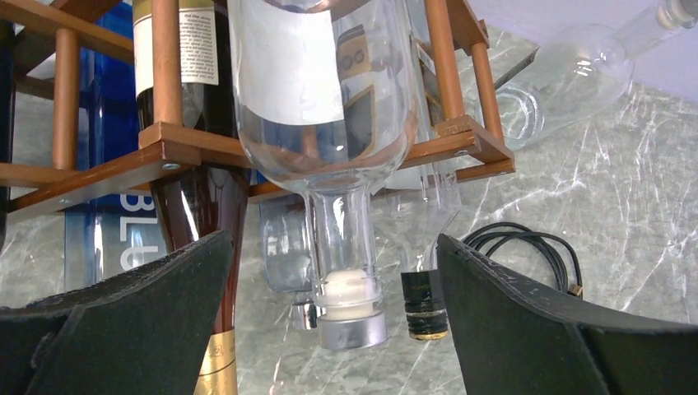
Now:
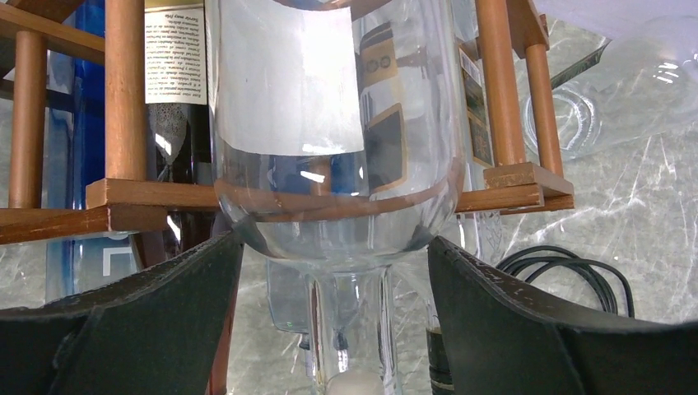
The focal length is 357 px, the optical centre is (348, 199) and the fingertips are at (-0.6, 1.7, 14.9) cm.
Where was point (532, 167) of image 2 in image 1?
[468, 119]
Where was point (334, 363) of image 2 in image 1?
[329, 263]
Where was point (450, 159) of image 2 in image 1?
[408, 110]
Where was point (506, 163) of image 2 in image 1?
[451, 117]
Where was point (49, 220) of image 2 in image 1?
[101, 166]
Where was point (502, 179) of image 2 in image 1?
[448, 130]
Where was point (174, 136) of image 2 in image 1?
[192, 107]
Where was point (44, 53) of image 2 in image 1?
[78, 49]
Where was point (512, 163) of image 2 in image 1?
[455, 117]
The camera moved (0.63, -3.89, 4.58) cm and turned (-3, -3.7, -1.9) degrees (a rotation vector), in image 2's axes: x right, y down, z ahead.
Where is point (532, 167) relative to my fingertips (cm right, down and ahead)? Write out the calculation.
In image 1: (468, 119)
Lens distortion: small
With the camera's turn undone = (468, 119) rotated by (3, 3.7, 1.9) degrees = (499, 101)
Parallax in y = 101 - 167 = -66 px
Pixels from centre = 101 - 199 = -98 px
Depth = (focal length * move down - pixels from centre * move ahead) / parallax = (357 * (-3.89) - (-98) * 4.58) / (-66) = (-1388.73 - (-448.84)) / (-66) = -939.89 / (-66) = 14.2 cm
Right of the camera = (x - centre x) * depth / focal length = (532 - 348) * 14.2 / 357 = 7.3 cm
Down from the camera = (y - centre y) * depth / focal length = (167 - 199) * 14.2 / 357 = -1.3 cm
From the fingertips = (right, down, depth) - fingertips = (7.3, -1.3, 14.2) - (-0.6, 1.7, 14.9) = (7.9, -3.0, -0.7) cm
Is that point where the fingertips would close? no
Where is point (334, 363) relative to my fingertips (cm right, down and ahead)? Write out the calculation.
In image 1: (329, 263)
Lens distortion: small
With the camera's turn undone = (329, 263) rotated by (3, 3.7, 1.9) degrees = (350, 244)
Parallax in y = 244 - 363 = -119 px
Pixels from centre = 244 - 199 = 45 px
Depth = (focal length * move down - pixels from centre * move ahead) / parallax = (357 * (-3.89) - 45 * 4.58) / (-119) = (-1388.73 - 206.1) / (-119) = -1594.83 / (-119) = 13.4 cm
Right of the camera = (x - centre x) * depth / focal length = (334 - 348) * 13.4 / 357 = -0.5 cm
Down from the camera = (y - centre y) * depth / focal length = (363 - 199) * 13.4 / 357 = 6.2 cm
From the fingertips = (right, down, depth) - fingertips = (-0.5, 6.2, 13.4) - (-0.6, 1.7, 14.9) = (0.1, 4.5, -1.5) cm
Is that point where the fingertips would close? maybe
